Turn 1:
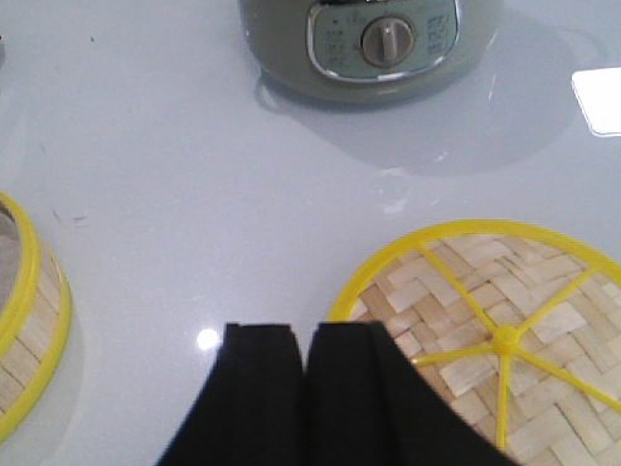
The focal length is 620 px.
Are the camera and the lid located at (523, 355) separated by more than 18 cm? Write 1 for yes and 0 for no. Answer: 1
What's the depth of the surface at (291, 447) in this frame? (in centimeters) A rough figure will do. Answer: 8 cm
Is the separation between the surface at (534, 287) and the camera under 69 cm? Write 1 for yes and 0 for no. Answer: 1
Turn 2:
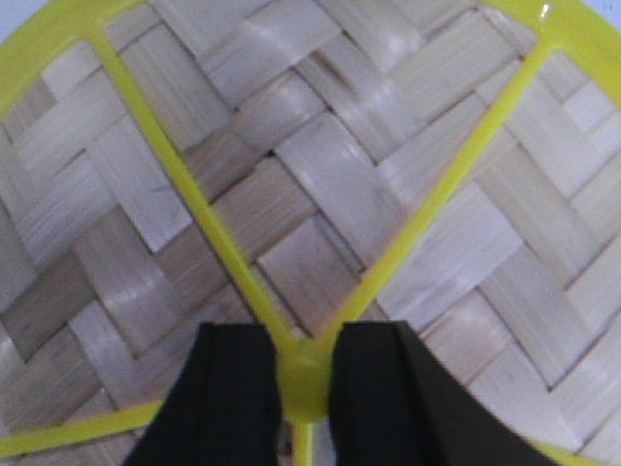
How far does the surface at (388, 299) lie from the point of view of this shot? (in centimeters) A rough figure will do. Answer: 13 cm
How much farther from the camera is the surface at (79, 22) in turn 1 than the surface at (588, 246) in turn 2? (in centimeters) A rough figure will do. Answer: 56 cm
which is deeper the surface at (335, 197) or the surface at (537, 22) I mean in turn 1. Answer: the surface at (537, 22)
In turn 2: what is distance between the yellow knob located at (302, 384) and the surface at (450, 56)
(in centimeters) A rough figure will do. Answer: 8 cm
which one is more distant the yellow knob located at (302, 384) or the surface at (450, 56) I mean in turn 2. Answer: the surface at (450, 56)
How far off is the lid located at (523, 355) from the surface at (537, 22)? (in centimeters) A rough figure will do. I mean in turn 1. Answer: 40 cm
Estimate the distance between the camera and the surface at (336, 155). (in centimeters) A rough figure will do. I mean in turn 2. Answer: 14 cm
